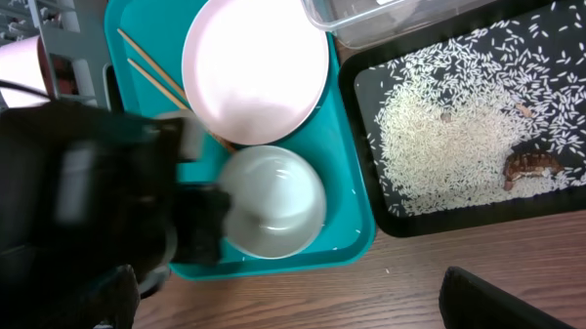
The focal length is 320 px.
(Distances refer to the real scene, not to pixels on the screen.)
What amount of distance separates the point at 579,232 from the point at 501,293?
308mm

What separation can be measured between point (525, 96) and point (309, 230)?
9.77 inches

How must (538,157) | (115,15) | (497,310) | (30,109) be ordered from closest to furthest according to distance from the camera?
1. (497,310)
2. (30,109)
3. (538,157)
4. (115,15)

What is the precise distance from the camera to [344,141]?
0.353m

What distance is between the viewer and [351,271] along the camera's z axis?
37.2 centimetres

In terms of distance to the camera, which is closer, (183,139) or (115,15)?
(183,139)

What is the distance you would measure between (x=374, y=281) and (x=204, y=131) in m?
0.279

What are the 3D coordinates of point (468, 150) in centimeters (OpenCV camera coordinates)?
(17.3, -1.4, 31.4)

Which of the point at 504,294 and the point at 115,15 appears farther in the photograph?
the point at 115,15

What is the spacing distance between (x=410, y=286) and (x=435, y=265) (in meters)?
0.037

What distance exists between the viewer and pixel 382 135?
341mm

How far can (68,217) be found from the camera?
0.488 ft

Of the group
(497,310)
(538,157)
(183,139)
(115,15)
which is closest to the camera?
(497,310)

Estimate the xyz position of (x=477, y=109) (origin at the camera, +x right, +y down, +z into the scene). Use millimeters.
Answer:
(178, -53, 308)

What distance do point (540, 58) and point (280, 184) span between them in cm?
27.8

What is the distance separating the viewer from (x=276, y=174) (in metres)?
0.370

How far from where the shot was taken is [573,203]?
0.281 meters

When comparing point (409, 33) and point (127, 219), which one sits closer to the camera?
point (127, 219)

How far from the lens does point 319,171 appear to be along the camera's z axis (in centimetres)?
36.9

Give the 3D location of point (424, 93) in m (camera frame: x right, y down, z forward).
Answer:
(0.133, -0.072, 0.322)

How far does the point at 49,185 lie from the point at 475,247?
35.8cm

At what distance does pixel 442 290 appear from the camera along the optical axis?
0.095 m

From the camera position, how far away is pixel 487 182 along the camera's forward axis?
31.1 centimetres
